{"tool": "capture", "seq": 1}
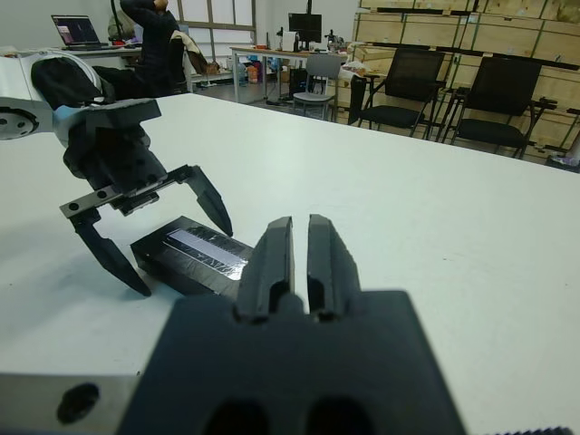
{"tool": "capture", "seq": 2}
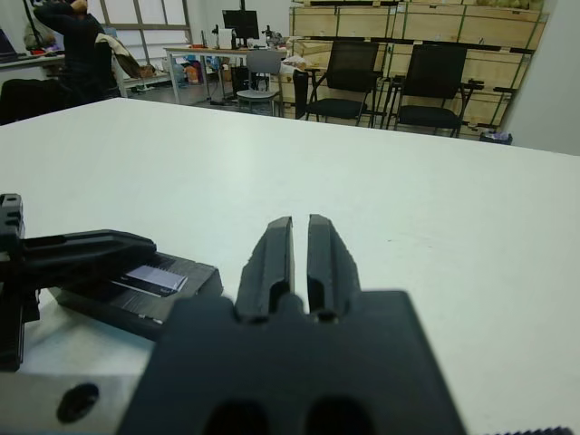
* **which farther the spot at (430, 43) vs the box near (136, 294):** spot at (430, 43)
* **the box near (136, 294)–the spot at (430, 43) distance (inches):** 113.9
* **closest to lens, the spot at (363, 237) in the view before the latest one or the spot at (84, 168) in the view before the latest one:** spot at (84, 168) in the view before the latest one
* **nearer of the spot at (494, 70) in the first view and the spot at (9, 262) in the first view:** spot at (9, 262) in the first view
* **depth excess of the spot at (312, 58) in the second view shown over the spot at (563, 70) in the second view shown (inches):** 39.7
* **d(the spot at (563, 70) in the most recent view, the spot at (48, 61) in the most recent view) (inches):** 153.2
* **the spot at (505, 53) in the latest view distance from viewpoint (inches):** 80.5
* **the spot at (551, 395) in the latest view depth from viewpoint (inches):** 6.1
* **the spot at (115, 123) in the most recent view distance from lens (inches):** 23.4
